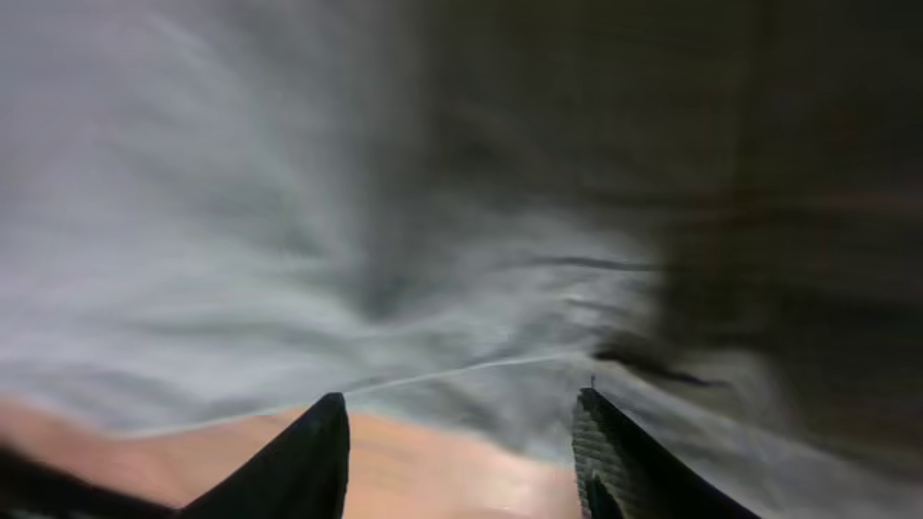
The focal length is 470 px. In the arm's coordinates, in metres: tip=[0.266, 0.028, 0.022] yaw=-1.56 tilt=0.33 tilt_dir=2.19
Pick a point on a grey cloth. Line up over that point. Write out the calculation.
Grey cloth: at (377, 201)
Where the gripper would land: (497, 305)
Gap right in the picture ≈ -0.032 m
Gap up in the picture ≈ 0.026 m
Picture right, in the arm's axes = (cos(yaw), sin(yaw)) = (cos(-1.56), sin(-1.56)) = (0.011, -1.000)
Picture up, in the arm's axes = (-sin(yaw), cos(yaw)) = (1.000, 0.011)
Move = gap right * picture right + gap up * picture up = -0.032 * (0.011, -1.000) + 0.026 * (1.000, 0.011) = (0.026, 0.032) m
New position = tip + move = (0.266, 0.028) + (0.026, 0.032) = (0.292, 0.060) m
Distance to move = sqrt(0.026^2 + 0.032^2) = 0.041 m
Lined up to begin with (within 0.02 m)? 0.041 >= 0.02, so no
